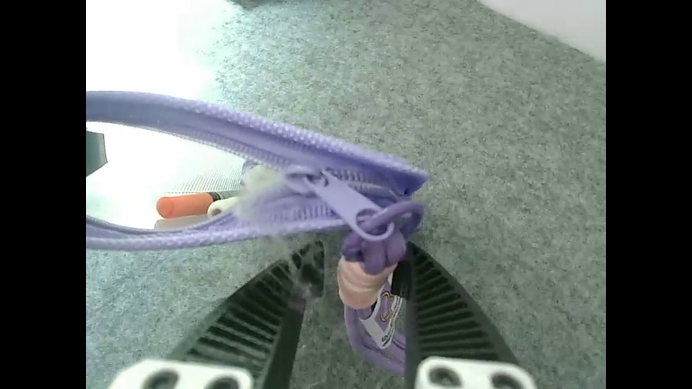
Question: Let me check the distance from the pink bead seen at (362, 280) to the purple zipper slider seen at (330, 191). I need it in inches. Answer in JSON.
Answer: {"value_in": 1.1}

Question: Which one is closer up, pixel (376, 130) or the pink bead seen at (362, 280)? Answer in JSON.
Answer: {"value": "pink bead seen at (362, 280)"}

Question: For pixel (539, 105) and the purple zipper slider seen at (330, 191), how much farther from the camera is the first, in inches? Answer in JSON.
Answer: {"value_in": 9.7}

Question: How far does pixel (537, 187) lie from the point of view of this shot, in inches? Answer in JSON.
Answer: {"value_in": 11.7}

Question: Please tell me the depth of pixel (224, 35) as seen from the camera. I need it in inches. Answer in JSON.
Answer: {"value_in": 15.8}

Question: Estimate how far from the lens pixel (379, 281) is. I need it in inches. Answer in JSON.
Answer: {"value_in": 4.1}

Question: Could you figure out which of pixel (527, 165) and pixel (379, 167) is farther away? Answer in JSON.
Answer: {"value": "pixel (527, 165)"}

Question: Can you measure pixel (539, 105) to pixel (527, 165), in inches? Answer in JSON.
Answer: {"value_in": 2.8}

